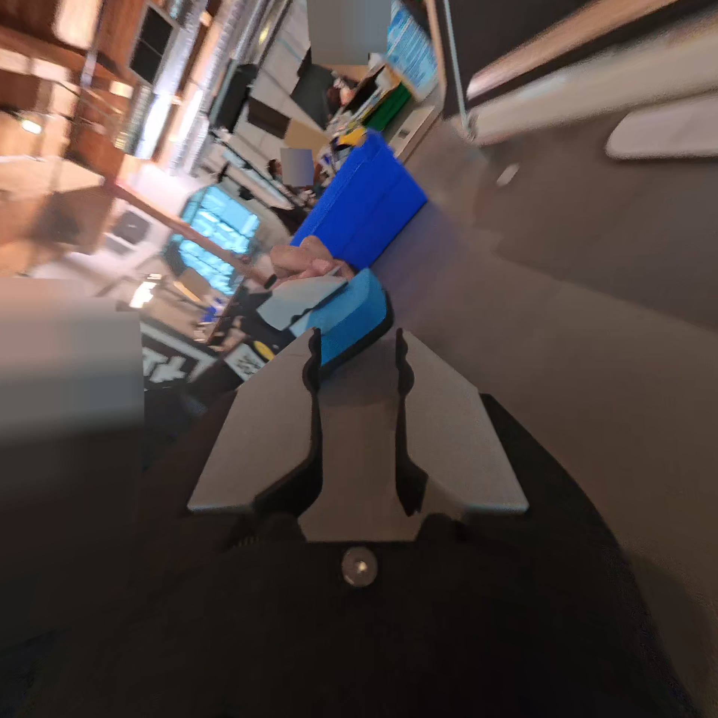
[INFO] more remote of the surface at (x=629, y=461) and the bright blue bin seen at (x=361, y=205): the bright blue bin seen at (x=361, y=205)
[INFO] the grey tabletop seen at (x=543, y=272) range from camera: 202 mm
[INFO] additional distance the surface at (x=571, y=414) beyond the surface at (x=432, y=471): 79 mm
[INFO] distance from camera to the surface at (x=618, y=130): 205 mm
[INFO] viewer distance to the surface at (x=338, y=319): 155 mm
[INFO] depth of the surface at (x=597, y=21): 106 mm
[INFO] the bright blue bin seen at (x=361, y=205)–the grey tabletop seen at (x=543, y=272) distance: 287 mm
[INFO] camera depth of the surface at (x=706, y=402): 113 mm
